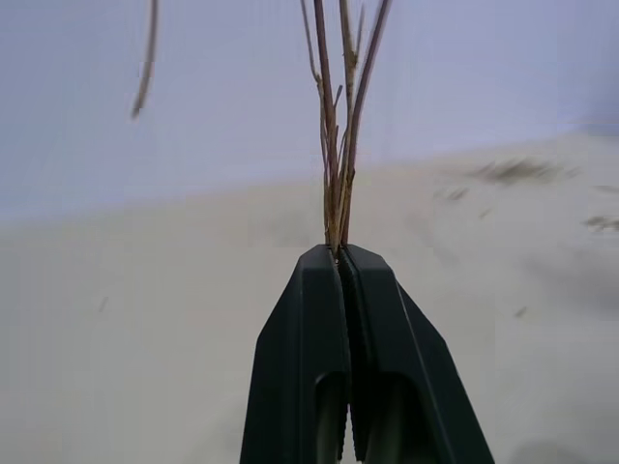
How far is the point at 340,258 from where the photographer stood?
9.0 centimetres

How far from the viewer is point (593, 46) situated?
832 millimetres

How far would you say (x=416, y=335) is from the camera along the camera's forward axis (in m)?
0.066

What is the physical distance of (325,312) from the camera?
0.217 feet

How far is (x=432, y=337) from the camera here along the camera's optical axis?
67 mm

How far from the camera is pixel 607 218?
1.786ft

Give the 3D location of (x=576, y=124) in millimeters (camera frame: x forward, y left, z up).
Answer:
(896, -651, 261)

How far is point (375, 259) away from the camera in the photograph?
0.084 meters

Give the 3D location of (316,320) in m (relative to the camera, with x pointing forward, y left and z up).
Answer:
(0.065, -0.002, -0.015)

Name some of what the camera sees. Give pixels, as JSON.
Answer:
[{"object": "stems", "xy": [339, 146]}]

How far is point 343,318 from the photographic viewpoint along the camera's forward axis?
0.216 ft
